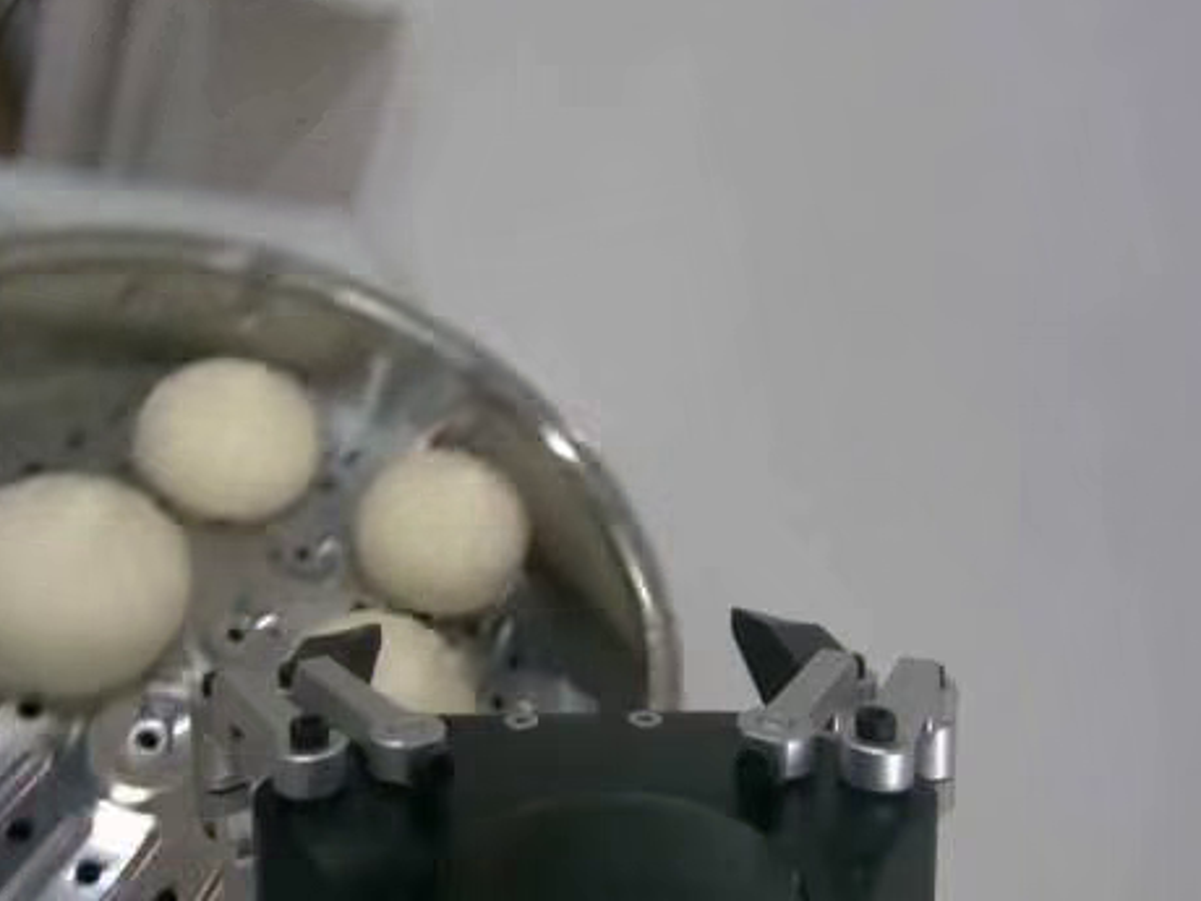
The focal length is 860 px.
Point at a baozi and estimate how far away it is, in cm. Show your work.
Location: (61, 581)
Edges: (41, 694), (83, 474)
Apparent size = √((83 - 41)² + (694 - 474)²) = 224 px
Physical size ≈ 7.1 cm
Distance from the camera = focal length × physical size / apparent size = 860 × 7.1 / 224 = 27.3 cm
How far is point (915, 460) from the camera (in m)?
0.50
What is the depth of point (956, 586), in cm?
48.3
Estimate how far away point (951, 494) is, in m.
0.49
